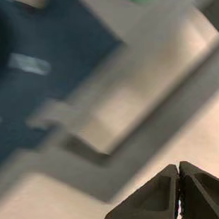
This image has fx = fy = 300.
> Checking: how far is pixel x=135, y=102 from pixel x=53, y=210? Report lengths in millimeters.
101
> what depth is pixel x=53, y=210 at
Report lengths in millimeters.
230
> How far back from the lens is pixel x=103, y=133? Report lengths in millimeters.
223
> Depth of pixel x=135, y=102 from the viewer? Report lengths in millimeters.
221
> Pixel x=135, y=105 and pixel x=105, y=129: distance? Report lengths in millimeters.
28
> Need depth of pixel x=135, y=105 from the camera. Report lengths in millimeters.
221
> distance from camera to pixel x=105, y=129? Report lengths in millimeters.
223
